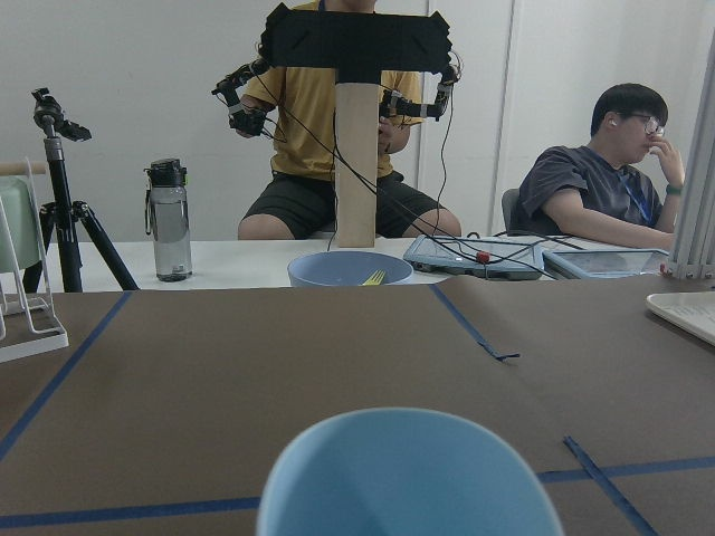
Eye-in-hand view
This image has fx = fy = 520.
Q: How much distance separates the camera from pixel (342,139), in metres? Leave out the unit.
A: 1.23
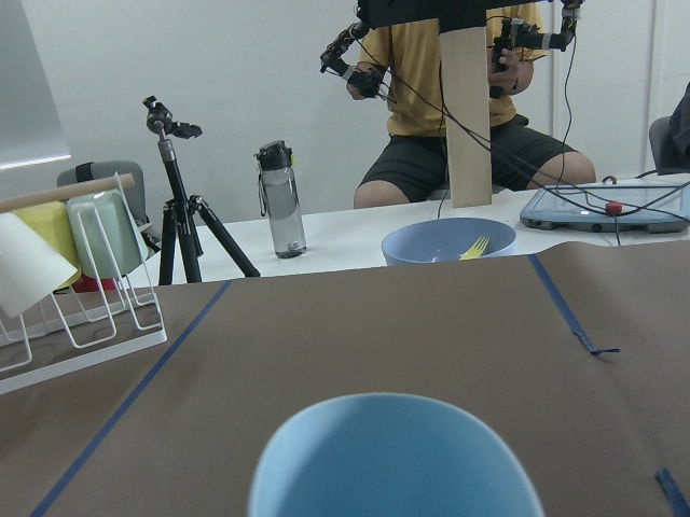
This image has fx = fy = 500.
Q: How much distance separates the camera from pixel (361,357), in metres? Leave out the unit.
A: 0.46
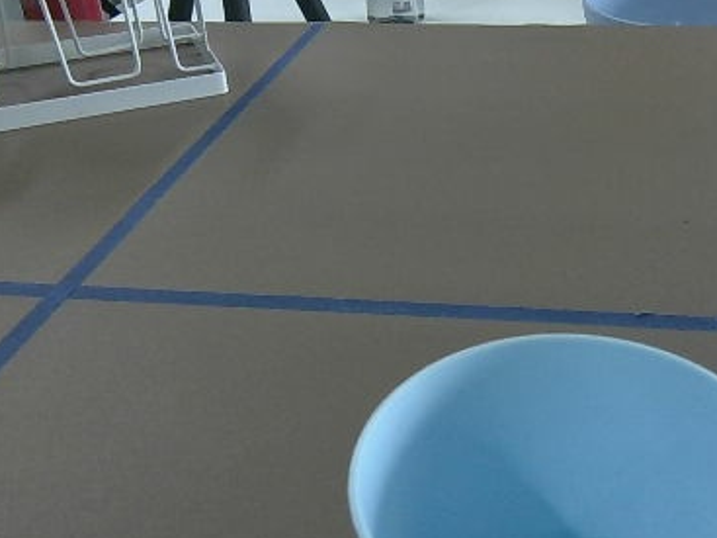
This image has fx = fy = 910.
Q: How much distance separates the camera from pixel (378,396), in metres? Leave out the unit.
A: 0.31
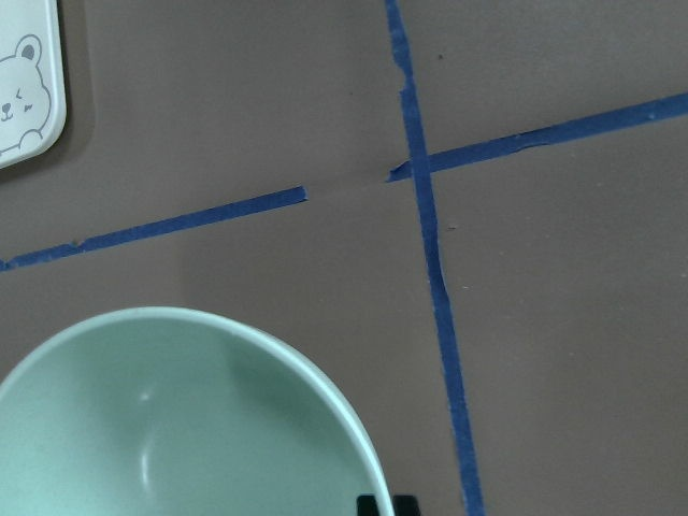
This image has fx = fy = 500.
Q: How much distance separates the camera from pixel (383,335), in metres? Leave out the unit.
A: 0.29
